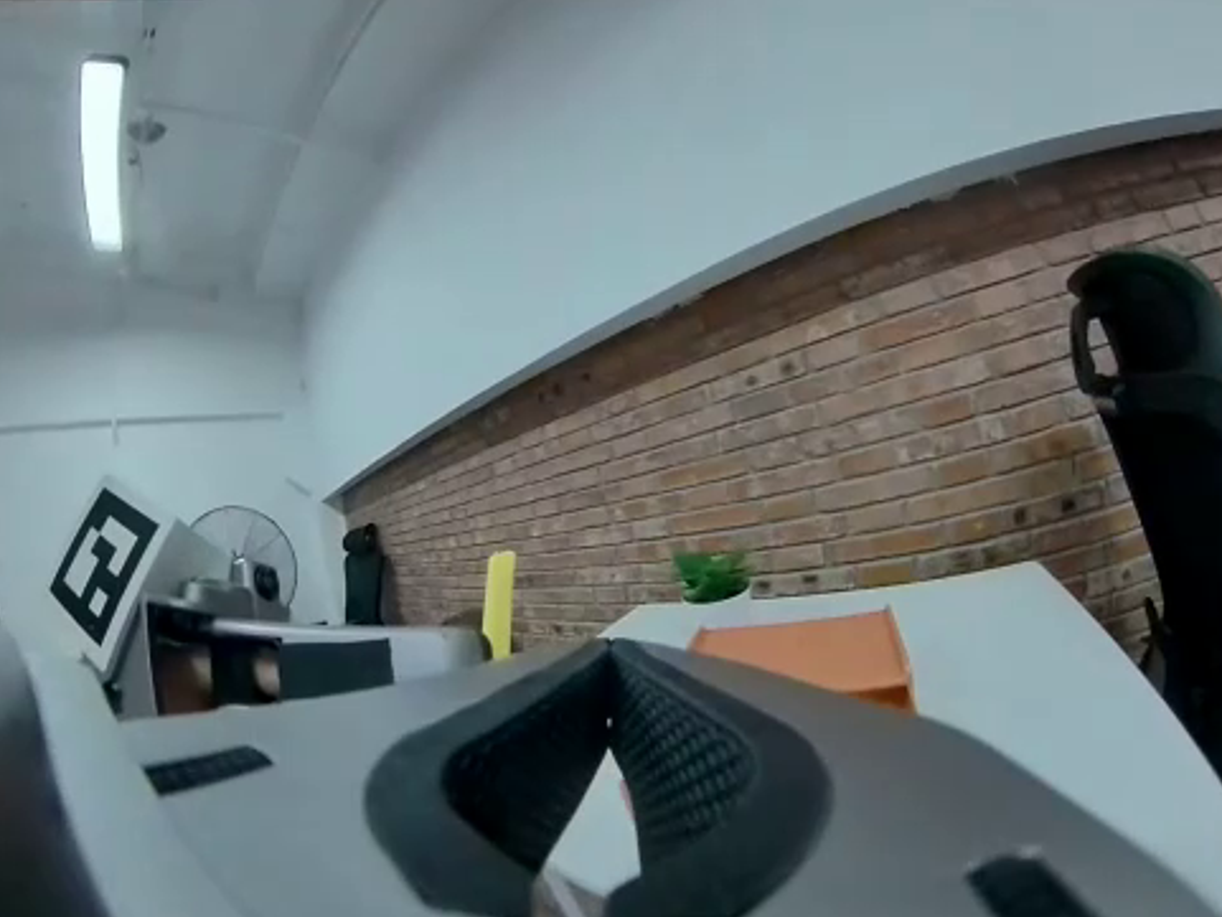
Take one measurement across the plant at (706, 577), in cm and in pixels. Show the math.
Actual size ≈ 10.9 cm
Opposite edges: (679, 577), (750, 577)
Apparent size = 750 - 679 = 71 px
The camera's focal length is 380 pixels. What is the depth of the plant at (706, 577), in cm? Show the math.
Depth = focal length × actual size / apparent size = 380 × 10.9 / 71 = 58.3 cm
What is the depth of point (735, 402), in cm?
87.3
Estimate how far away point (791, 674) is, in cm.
33.8
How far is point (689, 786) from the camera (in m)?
0.064
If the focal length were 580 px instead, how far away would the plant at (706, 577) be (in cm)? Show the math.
Depth = focal length × actual size / apparent size = 580 × 10.9 / 71 = 89.0 cm
